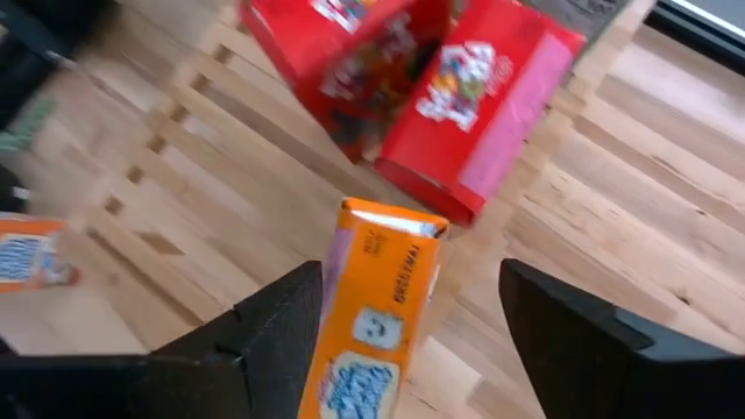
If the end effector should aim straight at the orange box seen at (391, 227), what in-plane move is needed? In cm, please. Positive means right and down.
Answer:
(-0.7, -1.1)
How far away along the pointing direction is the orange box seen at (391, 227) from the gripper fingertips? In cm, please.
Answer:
0.9
